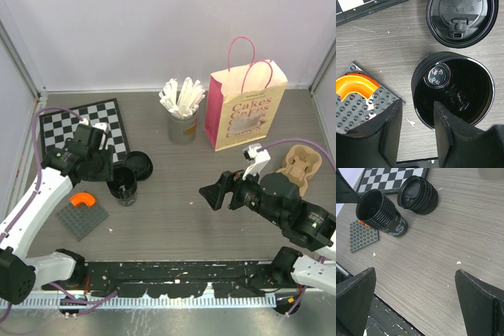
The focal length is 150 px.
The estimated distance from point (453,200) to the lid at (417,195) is 10.9 centimetres.
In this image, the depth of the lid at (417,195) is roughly 38.9 centimetres.
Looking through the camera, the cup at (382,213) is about 35.4 centimetres away.
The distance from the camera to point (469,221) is 39.4 centimetres.
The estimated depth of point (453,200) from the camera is 43.3 centimetres.
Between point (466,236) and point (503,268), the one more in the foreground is point (503,268).
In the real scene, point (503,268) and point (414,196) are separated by 28.3 centimetres, point to point.
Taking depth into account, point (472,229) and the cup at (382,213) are 22.6 centimetres apart.
